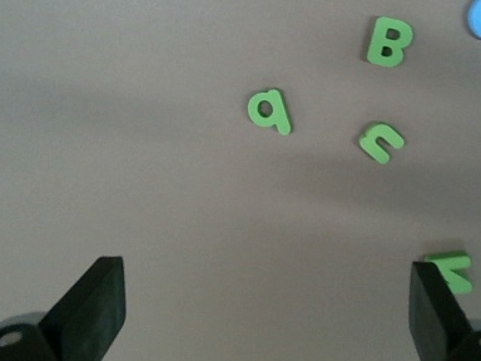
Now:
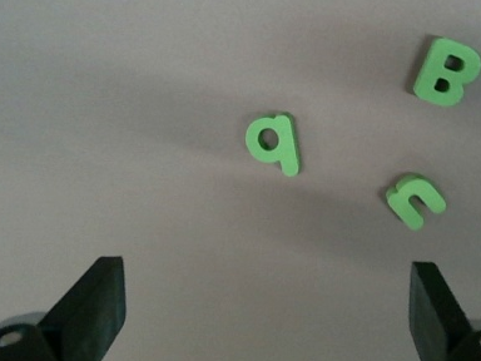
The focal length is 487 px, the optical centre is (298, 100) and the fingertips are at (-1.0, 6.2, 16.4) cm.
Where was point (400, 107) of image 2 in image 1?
[359, 72]
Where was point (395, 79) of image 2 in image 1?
[352, 52]
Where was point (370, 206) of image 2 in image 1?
[347, 150]
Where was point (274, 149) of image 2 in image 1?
[270, 115]
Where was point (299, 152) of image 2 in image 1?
[290, 116]
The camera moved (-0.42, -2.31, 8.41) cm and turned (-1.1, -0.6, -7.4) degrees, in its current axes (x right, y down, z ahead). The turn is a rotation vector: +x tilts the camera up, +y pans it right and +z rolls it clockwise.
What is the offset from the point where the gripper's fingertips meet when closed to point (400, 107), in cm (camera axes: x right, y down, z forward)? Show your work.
Same point in image 1: (359, 72)
Lens distortion: small
With the camera's turn undone = (359, 72) rotated by (1.1, 0.6, 7.4) degrees = (368, 71)
Shift in y = 71 − 107 = -36 px
Pixels from centre = 71 − 100 = -29 px
Depth = (focal length × move down − pixels from centre × move ahead) ÷ shift = (487 × (-2.31) − (-29) × 8.41) ÷ (-36) = (-1124.97 − (-243.89)) ÷ (-36) = -881.08 ÷ (-36) = 24.5 cm
Right of the camera = (x − centre x) × depth ÷ focal length = (400 − 298) × 24.5 ÷ 487 = 5.1 cm
Down from the camera = (y − centre y) × depth ÷ focal length = (107 − 100) × 24.5 ÷ 487 = 0.4 cm
Offset = (right, down, depth) − fingertips = (5.1, 0.4, 24.5) − (-1.0, 6.2, 16.4) = (6.1, -5.8, 8.1) cm
Between the fingers? no
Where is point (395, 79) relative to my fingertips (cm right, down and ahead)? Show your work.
Same point in image 1: (352, 52)
Lens distortion: small
With the camera's turn undone = (352, 52) rotated by (1.1, 0.6, 7.4) degrees = (364, 50)
Shift in x = 364 − 395 = -31 px
Pixels from centre = 364 − 298 = 66 px
Depth = (focal length × move right − pixels from centre × move ahead) ÷ shift = (487 × (-0.42) − 66 × 8.41) ÷ (-31) = (-204.54 − 555.06) ÷ (-31) = -759.6 ÷ (-31) = 24.5 cm
Right of the camera = (x − centre x) × depth ÷ focal length = (395 − 298) × 24.5 ÷ 487 = 4.9 cm
Down from the camera = (y − centre y) × depth ÷ focal length = (79 − 100) × 24.5 ÷ 487 = -1.1 cm
Offset = (right, down, depth) − fingertips = (4.9, -1.1, 24.5) − (-1.0, 6.2, 16.4) = (5.9, -7.3, 8.1) cm
Between the fingers? no
